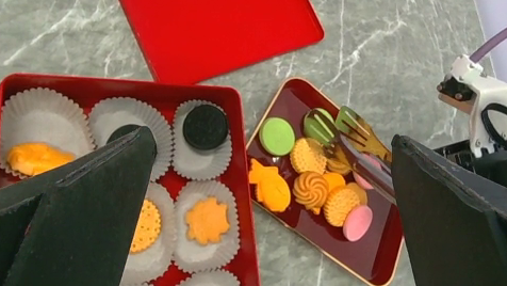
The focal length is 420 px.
Gust hitting the tray located at column 370, row 257 on its outward-facing side: would it move left or right in the photo? left
For the longest reach from an image edge to the pink cookie located at column 358, row 222, should the arm enter from the left or right edge? left
